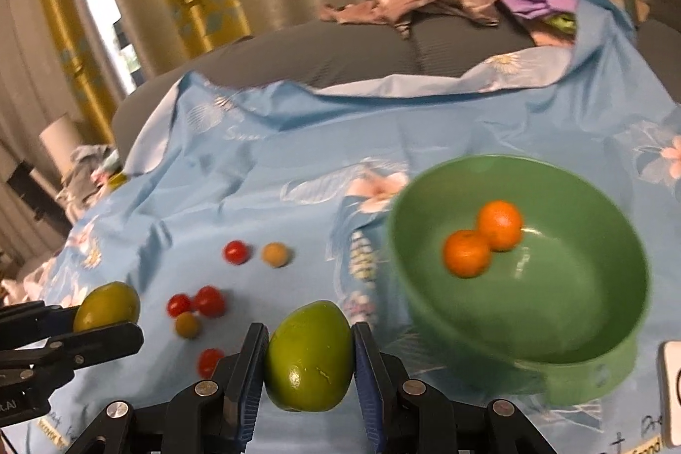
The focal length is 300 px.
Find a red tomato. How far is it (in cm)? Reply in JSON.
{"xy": [208, 300], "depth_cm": 27.7}
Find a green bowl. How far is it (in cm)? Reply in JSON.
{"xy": [551, 320], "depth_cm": 18.1}
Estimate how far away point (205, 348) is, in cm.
26.4
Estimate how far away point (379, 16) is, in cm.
47.8
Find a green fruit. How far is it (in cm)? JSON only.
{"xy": [309, 358], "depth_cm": 9.6}
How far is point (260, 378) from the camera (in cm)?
9.6
